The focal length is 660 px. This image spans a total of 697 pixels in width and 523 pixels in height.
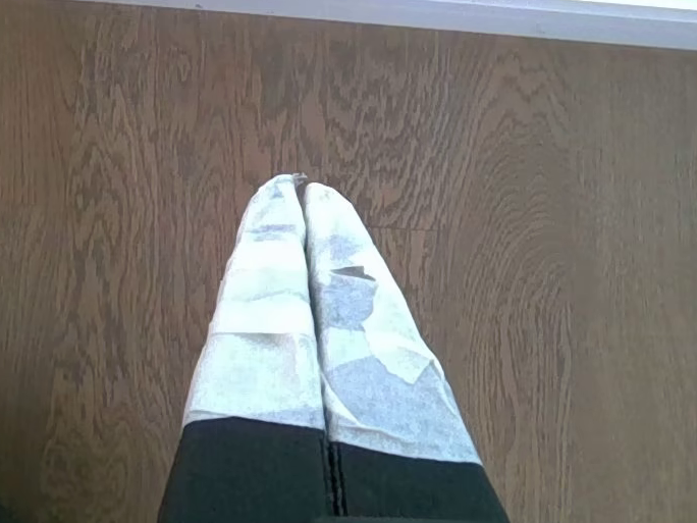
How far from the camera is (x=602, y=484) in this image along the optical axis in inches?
28.78

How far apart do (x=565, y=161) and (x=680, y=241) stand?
0.15m

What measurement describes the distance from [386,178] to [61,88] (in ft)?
1.16

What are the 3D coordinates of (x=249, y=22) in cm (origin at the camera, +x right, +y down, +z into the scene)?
(-10.7, -25.6, 68.9)

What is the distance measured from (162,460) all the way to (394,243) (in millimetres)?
321

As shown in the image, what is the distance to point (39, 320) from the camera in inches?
24.35

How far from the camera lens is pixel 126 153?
65.1cm

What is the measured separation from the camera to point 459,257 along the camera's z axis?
0.71 metres

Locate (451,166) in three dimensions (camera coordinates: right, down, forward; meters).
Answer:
(0.105, -0.100, 0.717)

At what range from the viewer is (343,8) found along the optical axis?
0.69 meters

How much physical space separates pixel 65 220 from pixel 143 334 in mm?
141

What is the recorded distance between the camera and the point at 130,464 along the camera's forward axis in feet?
2.06

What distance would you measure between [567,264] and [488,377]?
0.15m

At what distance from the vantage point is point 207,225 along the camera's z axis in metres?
0.66

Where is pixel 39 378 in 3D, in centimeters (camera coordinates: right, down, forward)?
(-30.5, 11.7, 61.4)

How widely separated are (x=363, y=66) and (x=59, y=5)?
331 mm

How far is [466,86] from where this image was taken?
72.8cm

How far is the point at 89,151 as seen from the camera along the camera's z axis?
643 millimetres
